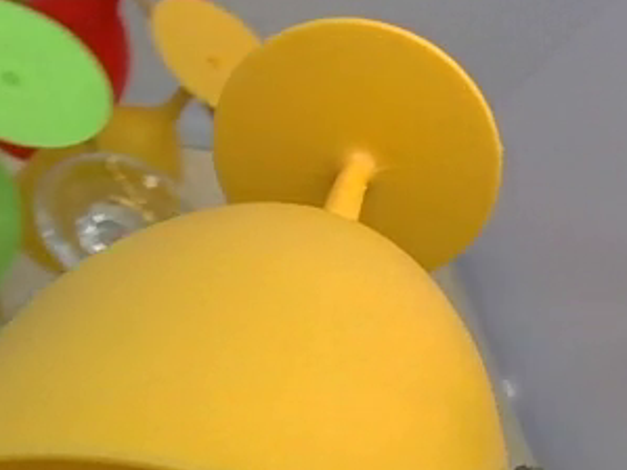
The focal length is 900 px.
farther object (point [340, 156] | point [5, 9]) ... point [5, 9]
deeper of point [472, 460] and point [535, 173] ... point [535, 173]
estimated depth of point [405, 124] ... 23.4cm
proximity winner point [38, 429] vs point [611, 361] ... point [38, 429]
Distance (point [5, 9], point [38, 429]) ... 38.0cm
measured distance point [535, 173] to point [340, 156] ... 87.4cm
